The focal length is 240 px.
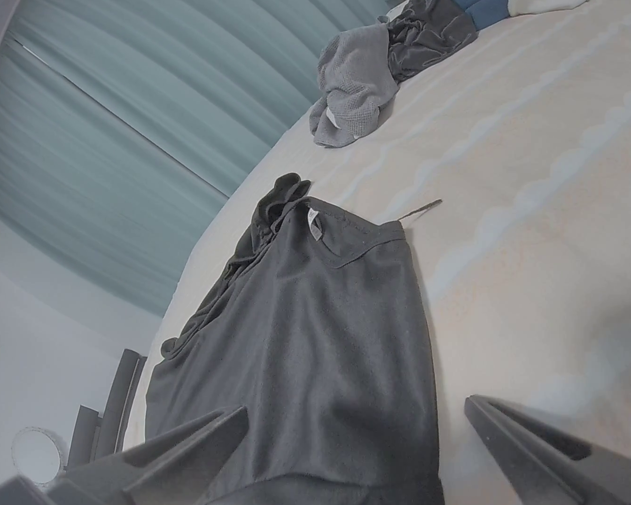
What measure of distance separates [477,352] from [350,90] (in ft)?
1.07

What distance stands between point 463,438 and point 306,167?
414 mm

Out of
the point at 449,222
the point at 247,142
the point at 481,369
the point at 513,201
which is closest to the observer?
the point at 481,369

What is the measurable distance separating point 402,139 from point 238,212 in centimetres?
57.2

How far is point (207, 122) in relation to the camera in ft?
4.40

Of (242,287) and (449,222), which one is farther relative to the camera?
(242,287)

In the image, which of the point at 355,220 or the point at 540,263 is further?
the point at 355,220

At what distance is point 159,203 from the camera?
1.60 metres

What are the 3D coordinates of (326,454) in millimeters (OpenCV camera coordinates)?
(3, 93, 90)

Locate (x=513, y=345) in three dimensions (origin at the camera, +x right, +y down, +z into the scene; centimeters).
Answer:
(7.2, 3.2, 6.7)

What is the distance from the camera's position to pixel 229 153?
57.67 inches

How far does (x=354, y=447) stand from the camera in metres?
0.08

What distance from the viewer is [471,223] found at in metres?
0.11

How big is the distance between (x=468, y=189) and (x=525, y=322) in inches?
3.40

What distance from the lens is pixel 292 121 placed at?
4.532 feet

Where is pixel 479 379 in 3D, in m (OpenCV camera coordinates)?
(0.060, 0.046, 0.069)

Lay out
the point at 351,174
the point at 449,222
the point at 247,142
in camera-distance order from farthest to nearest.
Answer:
the point at 247,142
the point at 351,174
the point at 449,222

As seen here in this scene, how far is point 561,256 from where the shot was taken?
0.07m

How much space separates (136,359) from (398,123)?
106.55 inches

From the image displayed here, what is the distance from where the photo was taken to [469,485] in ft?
0.16

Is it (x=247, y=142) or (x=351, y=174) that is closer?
(x=351, y=174)

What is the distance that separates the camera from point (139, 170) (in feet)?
4.75

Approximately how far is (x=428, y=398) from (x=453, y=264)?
0.211 ft
